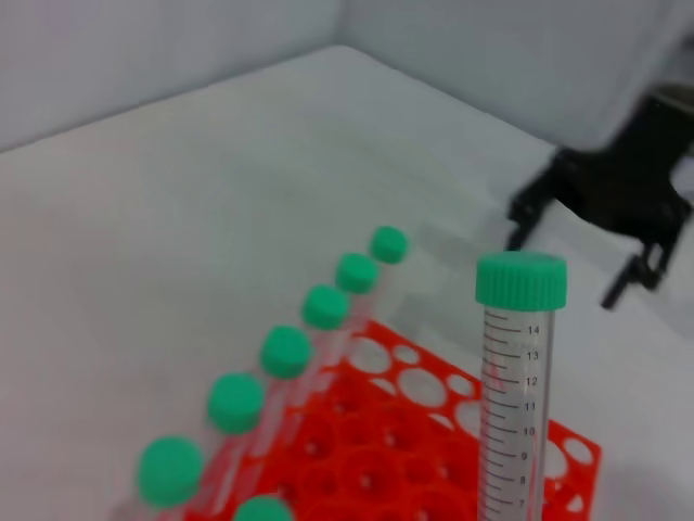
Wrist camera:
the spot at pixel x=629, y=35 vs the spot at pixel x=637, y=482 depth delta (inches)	14.2
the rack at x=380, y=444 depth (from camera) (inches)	13.2
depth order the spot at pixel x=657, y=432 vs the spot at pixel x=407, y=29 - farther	spot at pixel x=407, y=29
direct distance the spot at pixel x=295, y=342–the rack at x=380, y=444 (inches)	3.6
